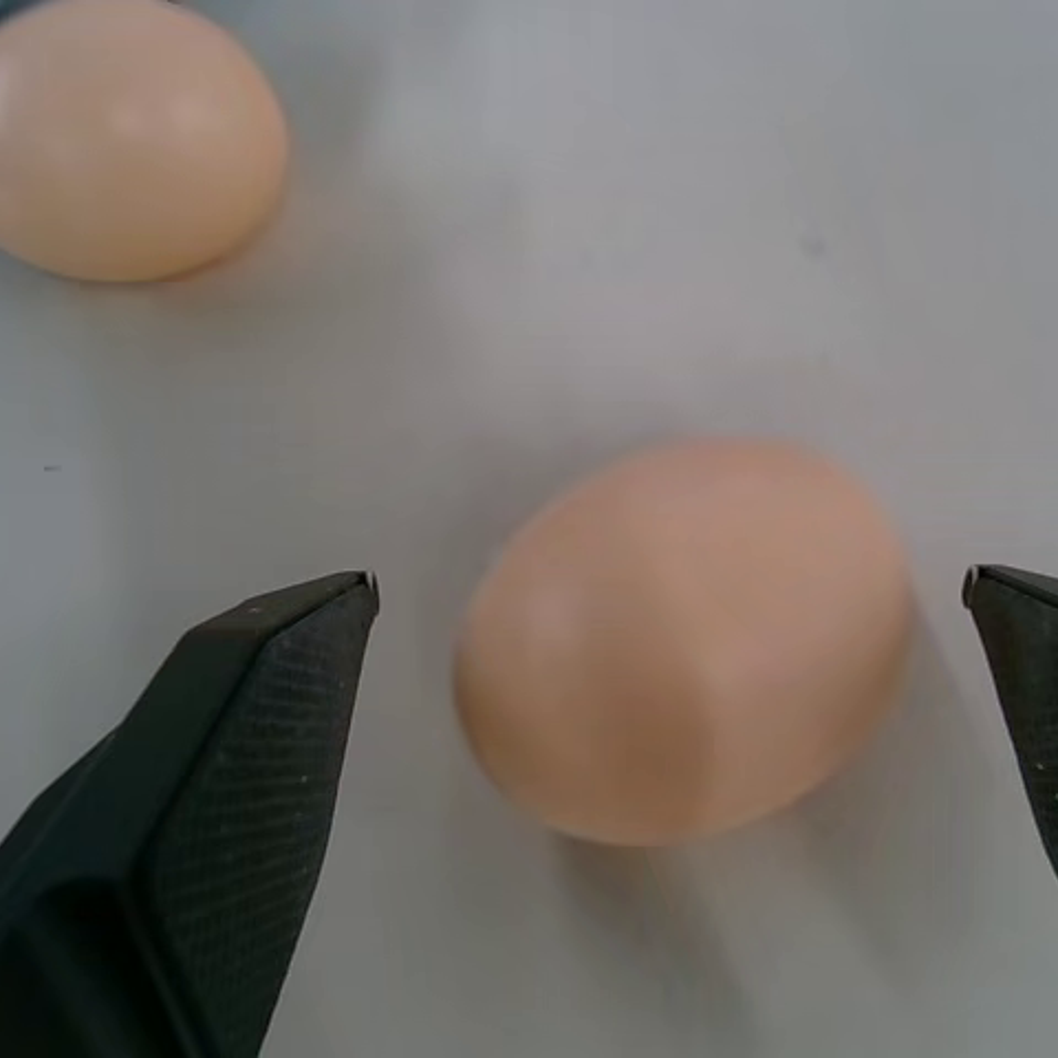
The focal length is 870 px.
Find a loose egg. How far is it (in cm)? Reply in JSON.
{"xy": [684, 642], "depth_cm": 9.1}
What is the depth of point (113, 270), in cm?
14.2
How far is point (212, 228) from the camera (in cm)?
14.2
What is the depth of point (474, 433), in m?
0.141
